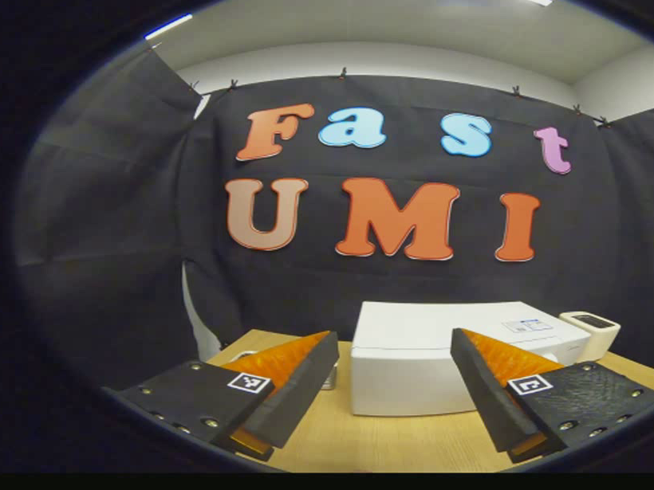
far object point <261, 158> vs point <399, 176>: point <261, 158>
far object point <295, 388> vs point <281, 323>: point <281, 323>
far object point <320, 307> vs point <364, 66>: point <364, 66>
camera depth of point <326, 196> (m): 0.807
true distance point <261, 158> to point <295, 388> (m): 0.931
